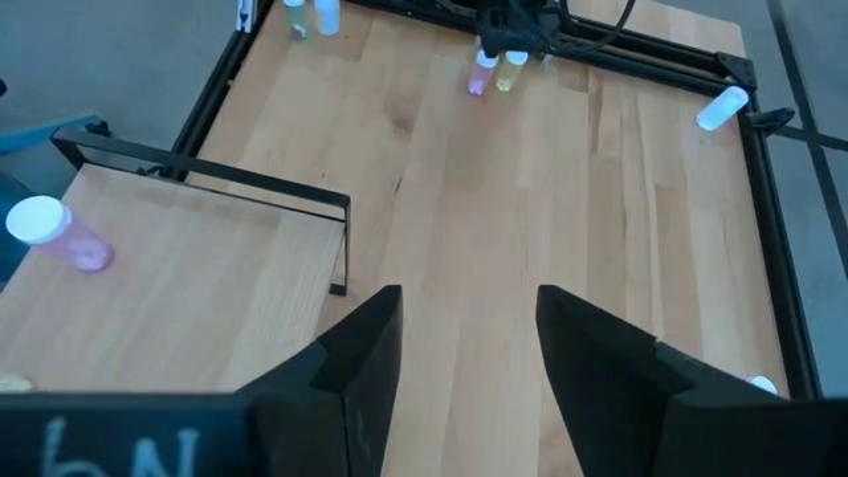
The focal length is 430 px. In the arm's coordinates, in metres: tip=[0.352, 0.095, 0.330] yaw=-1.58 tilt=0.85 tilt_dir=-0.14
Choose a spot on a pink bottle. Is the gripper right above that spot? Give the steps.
Pink bottle: pixel (43, 224)
Where the gripper would land: (383, 414)
Gap right in the image ≈ -0.202 m
Gap up in the image ≈ 0.076 m
Image right, in the arm's axes = (cos(yaw), sin(yaw)) = (cos(-1.58), sin(-1.58)) = (-0.009, -1.000)
Image up, in the arm's axes = (-sin(yaw), cos(yaw)) = (1.000, -0.009)
Move = gap right × image right + gap up × image up = -0.202 × (-0.009, -1.000) + 0.076 × (1.000, -0.009) = (0.078, 0.201) m
Goal = tip + move = (0.352, 0.095) + (0.078, 0.201) = (0.430, 0.296) m
Distance to move = √(0.078² + 0.201²) = 0.216 m
Lined up (within 0.02 m)? 0.216 ≥ 0.02, so no
